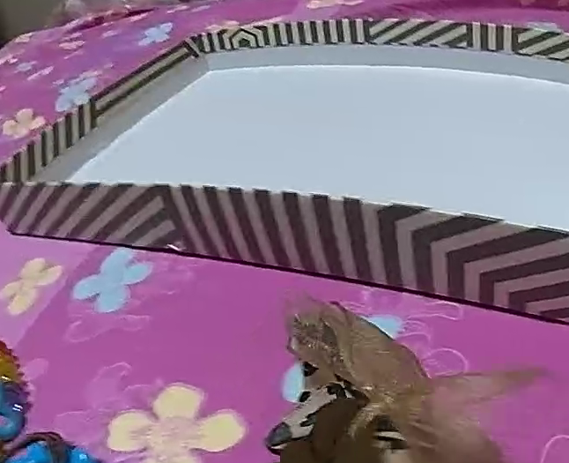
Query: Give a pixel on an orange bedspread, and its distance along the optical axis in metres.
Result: I don't see the orange bedspread anywhere in the frame.
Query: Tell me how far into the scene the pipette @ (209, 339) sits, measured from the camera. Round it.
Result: This image doesn't seem to have a pipette in it.
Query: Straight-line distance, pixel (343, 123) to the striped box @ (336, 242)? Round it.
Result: 0.14 metres.
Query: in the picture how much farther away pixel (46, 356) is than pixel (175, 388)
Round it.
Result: 0.03 metres.
